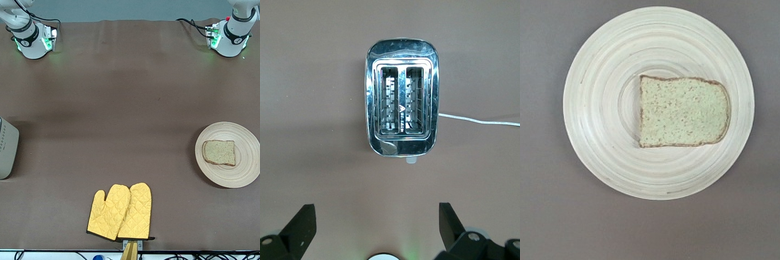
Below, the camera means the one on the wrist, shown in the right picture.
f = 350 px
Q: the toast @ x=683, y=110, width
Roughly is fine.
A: about 14 cm
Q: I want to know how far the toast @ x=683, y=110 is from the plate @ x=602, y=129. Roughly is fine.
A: about 14 cm
